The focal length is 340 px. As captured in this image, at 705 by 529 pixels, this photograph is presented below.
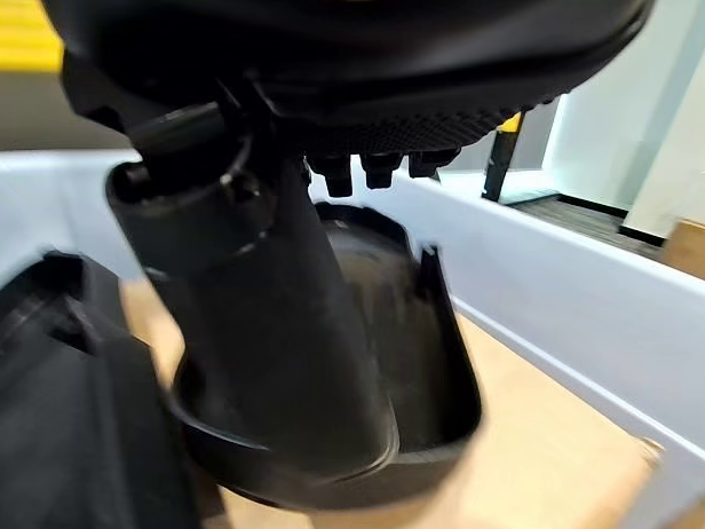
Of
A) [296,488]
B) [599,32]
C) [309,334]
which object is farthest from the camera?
[296,488]

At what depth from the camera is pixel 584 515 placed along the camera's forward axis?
5.35 inches

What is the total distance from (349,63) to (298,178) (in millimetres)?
22

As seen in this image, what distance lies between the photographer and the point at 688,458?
18.9 cm

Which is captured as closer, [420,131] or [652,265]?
[420,131]

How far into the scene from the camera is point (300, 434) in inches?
3.08

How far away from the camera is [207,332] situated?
0.209ft

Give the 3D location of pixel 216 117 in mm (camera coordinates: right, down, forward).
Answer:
(-21, -22, 53)

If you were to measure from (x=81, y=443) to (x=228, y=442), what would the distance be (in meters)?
0.11

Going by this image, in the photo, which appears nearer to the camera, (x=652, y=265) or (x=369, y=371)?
(x=369, y=371)

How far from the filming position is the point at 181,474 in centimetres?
11.5

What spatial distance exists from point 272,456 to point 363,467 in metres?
0.03

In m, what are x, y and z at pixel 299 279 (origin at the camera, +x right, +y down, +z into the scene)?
(-0.010, 0.003, 0.065)

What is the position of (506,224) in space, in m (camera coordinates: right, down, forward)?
(0.127, -0.033, 0.286)

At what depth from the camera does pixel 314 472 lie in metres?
0.09

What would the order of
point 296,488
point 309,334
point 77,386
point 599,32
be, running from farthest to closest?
1. point 77,386
2. point 296,488
3. point 309,334
4. point 599,32

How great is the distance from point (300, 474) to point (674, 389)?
0.23 meters

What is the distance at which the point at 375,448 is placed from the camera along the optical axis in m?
0.09

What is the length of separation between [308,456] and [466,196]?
11.23 inches

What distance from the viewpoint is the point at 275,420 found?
7.6cm

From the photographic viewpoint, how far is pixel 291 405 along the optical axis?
0.242 feet

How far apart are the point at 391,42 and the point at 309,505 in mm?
120

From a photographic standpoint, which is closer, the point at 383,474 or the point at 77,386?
the point at 383,474
